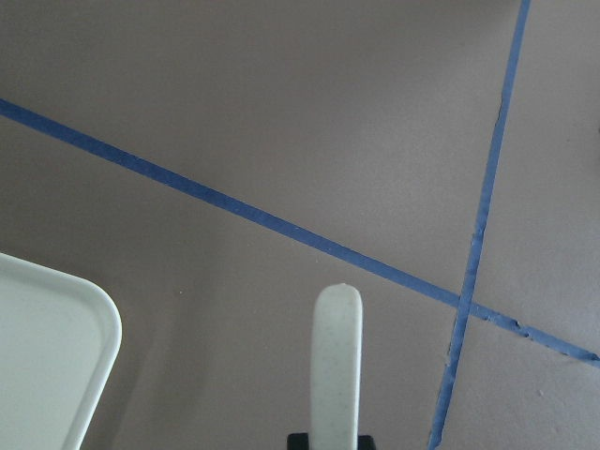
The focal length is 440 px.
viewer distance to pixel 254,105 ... 32 cm
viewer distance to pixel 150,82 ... 30 cm
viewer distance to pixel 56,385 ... 24 cm
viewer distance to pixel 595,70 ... 43 cm
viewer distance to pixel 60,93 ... 28 cm
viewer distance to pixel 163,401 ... 26 cm
